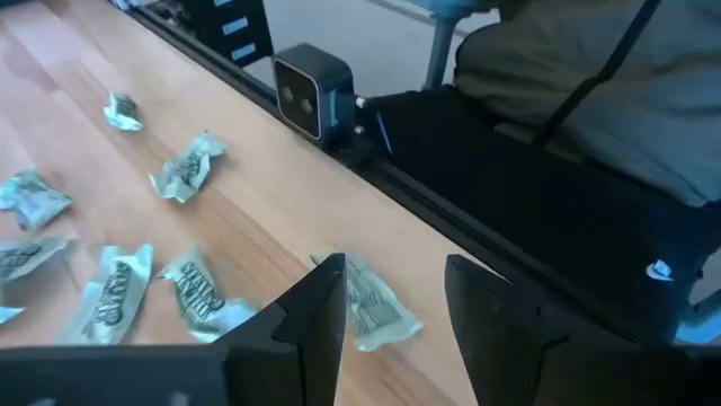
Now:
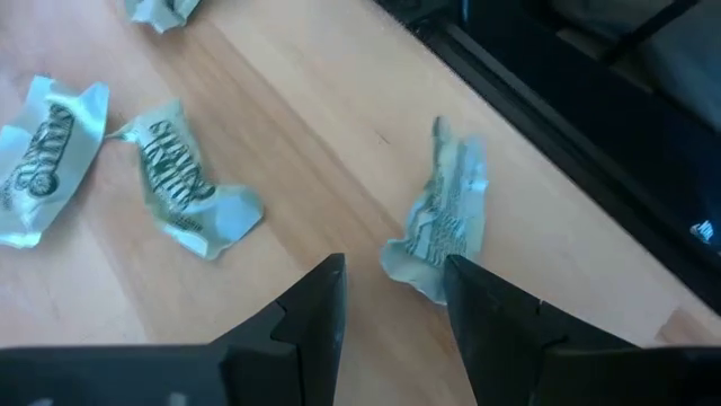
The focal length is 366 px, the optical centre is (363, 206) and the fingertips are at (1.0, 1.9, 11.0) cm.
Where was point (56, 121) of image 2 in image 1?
[121, 273]
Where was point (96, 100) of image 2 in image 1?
[145, 255]
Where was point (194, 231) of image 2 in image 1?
[212, 332]
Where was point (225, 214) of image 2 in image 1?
[232, 317]
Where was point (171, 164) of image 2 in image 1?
[195, 290]
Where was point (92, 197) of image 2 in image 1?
[145, 320]
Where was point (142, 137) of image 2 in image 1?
[176, 275]
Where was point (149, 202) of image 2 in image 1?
[182, 317]
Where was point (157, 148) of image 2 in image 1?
[185, 281]
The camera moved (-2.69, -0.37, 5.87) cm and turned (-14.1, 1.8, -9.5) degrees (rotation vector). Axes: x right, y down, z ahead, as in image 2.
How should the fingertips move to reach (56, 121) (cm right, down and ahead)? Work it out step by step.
Same point in image 1: (121, 273)
Lens distortion: small
With the camera's turn undone = (121, 273) rotated by (14.1, -1.8, 9.5) degrees = (104, 140)
Parallax in x = 104 - 56 = 48 px
Pixels from centre = 104 - 363 = -259 px
Depth = (focal length * move right - pixels from centre * move ahead) / parallax = (366 * (-2.69) - (-259) * 5.87) / 48 = (-984.54 - (-1520.33)) / 48 = 535.79 / 48 = 11.2 cm
Right of the camera = (x - centre x) * depth / focal length = (56 - 363) * 11.2 / 366 = -9.4 cm
Down from the camera = (y - centre y) * depth / focal length = (121 - 206) * 11.2 / 366 = -2.6 cm
Offset = (right, down, depth) - fingertips = (-9.4, -2.6, 11.2) - (1.0, 1.9, 11.0) = (-10.4, -4.5, 0.2) cm
Between the fingers? no
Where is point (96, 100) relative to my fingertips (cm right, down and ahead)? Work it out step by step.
Same point in image 1: (145, 255)
Lens distortion: small
With the camera's turn undone = (145, 255) rotated by (14.1, -1.8, 9.5) degrees = (129, 126)
Parallax in x = 129 - 96 = 33 px
Pixels from centre = 129 - 363 = -234 px
Depth = (focal length * move right - pixels from centre * move ahead) / parallax = (366 * (-2.69) - (-234) * 5.87) / 33 = (-984.54 - (-1373.58)) / 33 = 389.04 / 33 = 11.8 cm
Right of the camera: about -8.8 cm
Down from the camera: about -3.4 cm
Offset = (right, down, depth) - fingertips = (-8.8, -3.4, 11.8) - (1.0, 1.9, 11.0) = (-9.8, -5.3, 0.8) cm
Between the fingers? no
